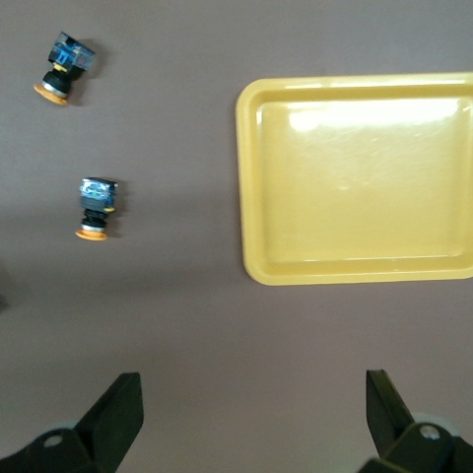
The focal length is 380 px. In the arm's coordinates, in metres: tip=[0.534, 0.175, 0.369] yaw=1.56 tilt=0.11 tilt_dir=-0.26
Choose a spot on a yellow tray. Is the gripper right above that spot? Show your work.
Yellow tray: at (371, 276)
Where the gripper would land: (275, 221)
Offset right in the picture: about 0.128 m
Offset up in the picture: about -0.072 m
Picture right, in the arm's axes = (cos(yaw), sin(yaw)) = (cos(1.56), sin(1.56)) = (0.011, 1.000)
Picture up, in the arm's axes = (-sin(yaw), cos(yaw)) = (-1.000, 0.011)
Move = offset right * picture right + offset up * picture up = 0.128 * (0.011, 1.000) + (-0.072) * (-1.000, 0.011) = (0.073, 0.127) m
New position = tip + move = (0.534, 0.175) + (0.073, 0.127) = (0.607, 0.302) m
Distance to move = sqrt(0.073^2 + 0.127^2) = 0.146 m
Lined up (within 0.02 m)? 0.146 >= 0.02, so no
